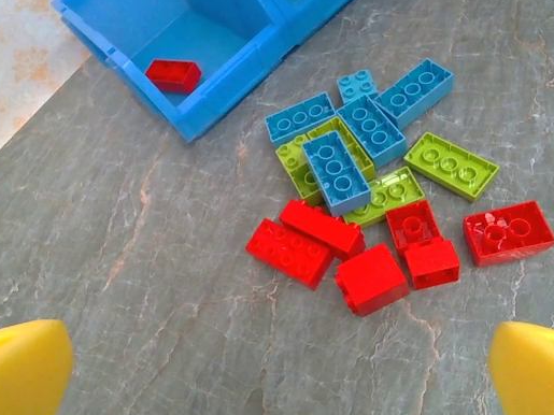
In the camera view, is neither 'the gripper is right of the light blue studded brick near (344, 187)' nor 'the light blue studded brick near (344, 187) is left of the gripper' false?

no

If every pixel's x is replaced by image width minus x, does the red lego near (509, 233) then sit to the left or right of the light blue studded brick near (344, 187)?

left

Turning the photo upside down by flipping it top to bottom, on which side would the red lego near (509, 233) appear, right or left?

right

